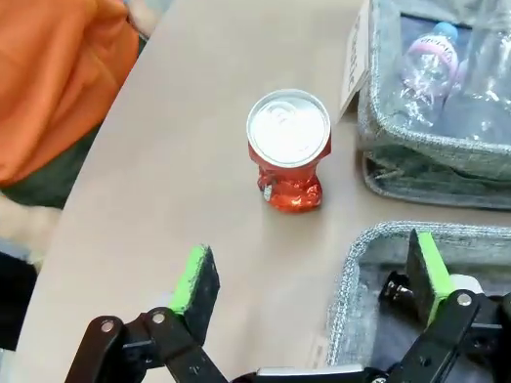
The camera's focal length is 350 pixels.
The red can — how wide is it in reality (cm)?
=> 5 cm
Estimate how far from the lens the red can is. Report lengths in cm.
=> 22 cm
